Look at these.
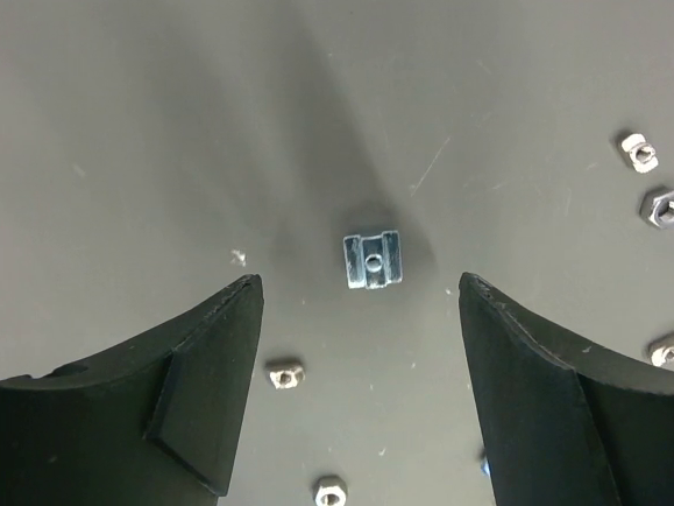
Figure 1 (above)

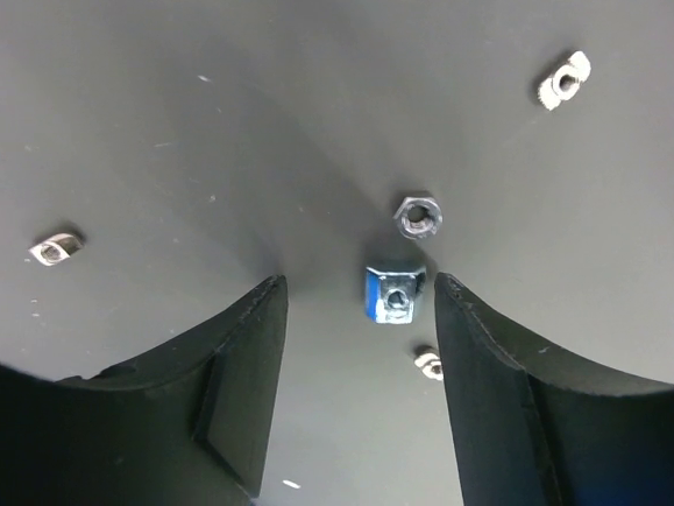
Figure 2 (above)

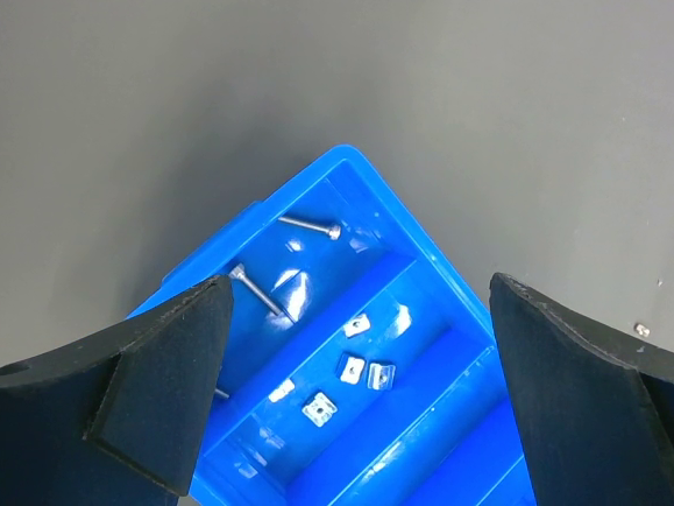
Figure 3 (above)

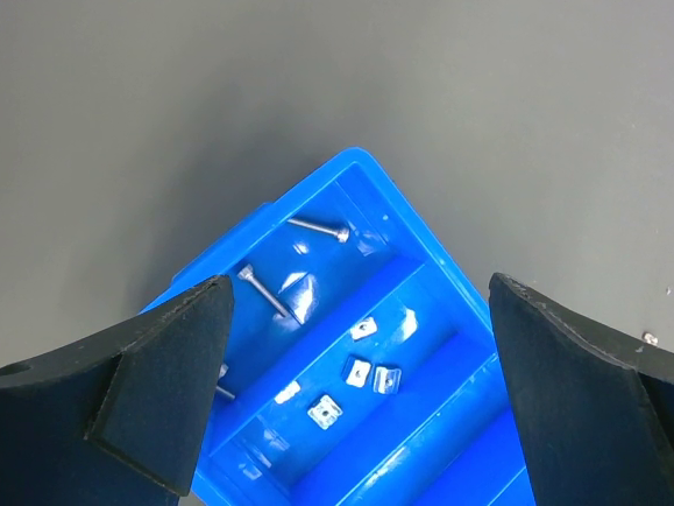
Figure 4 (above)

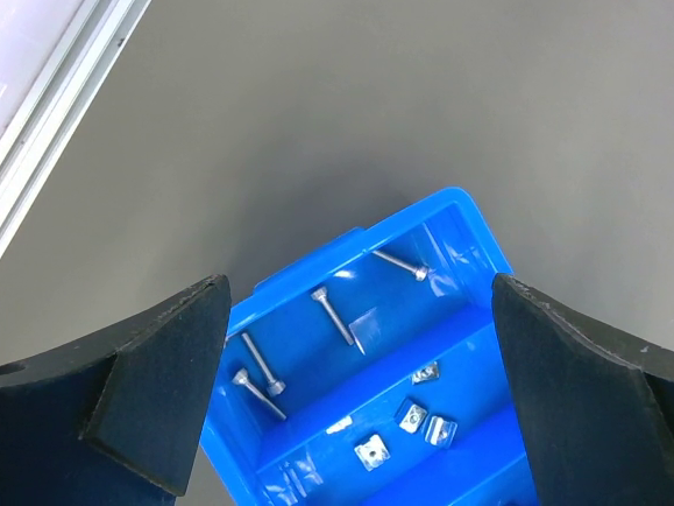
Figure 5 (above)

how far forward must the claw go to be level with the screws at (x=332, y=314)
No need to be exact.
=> 8 cm or so.
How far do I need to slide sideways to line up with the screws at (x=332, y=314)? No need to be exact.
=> Probably 2 cm left.
